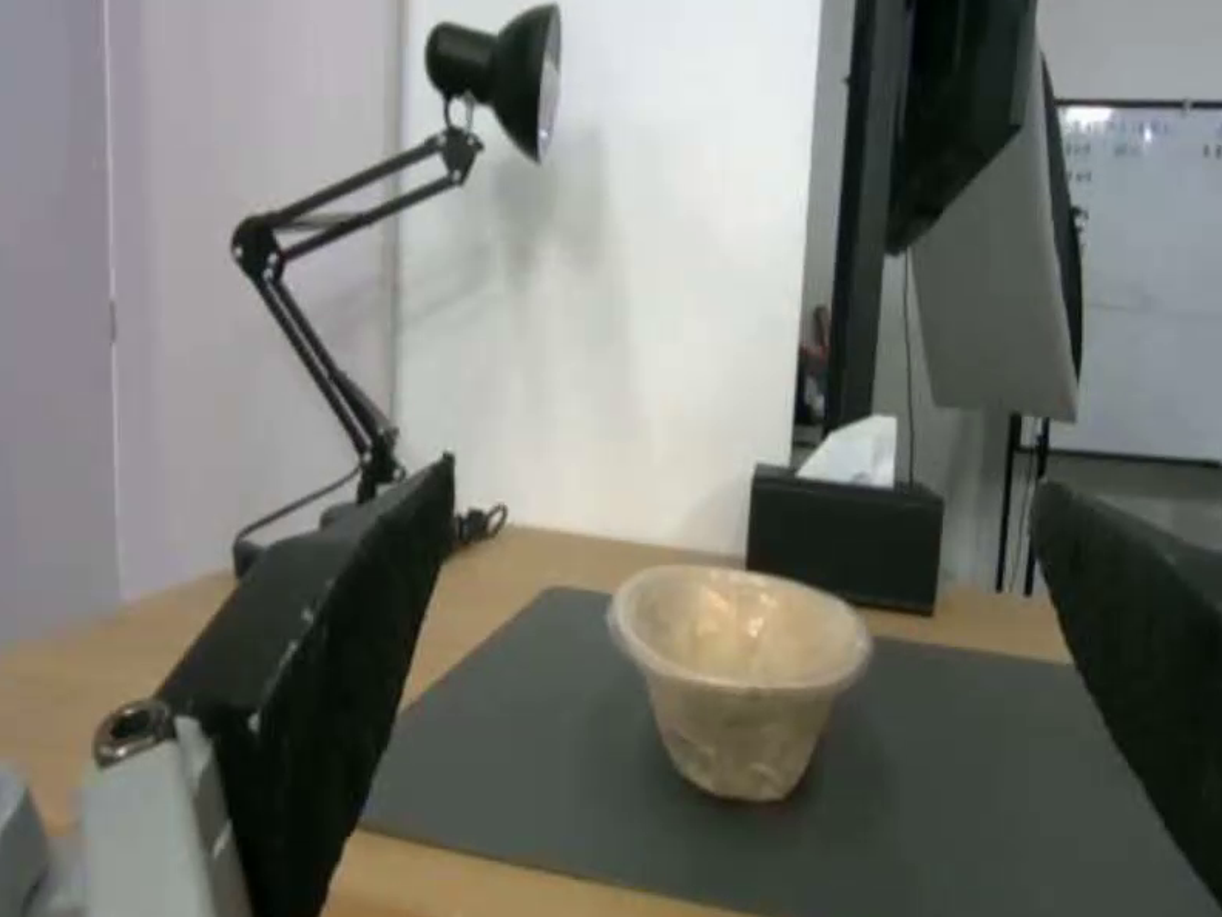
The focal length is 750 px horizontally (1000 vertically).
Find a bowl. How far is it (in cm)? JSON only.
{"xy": [747, 655], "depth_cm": 50.6}
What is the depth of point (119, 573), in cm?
107.3
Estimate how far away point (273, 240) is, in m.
0.820
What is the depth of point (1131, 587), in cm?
10.3
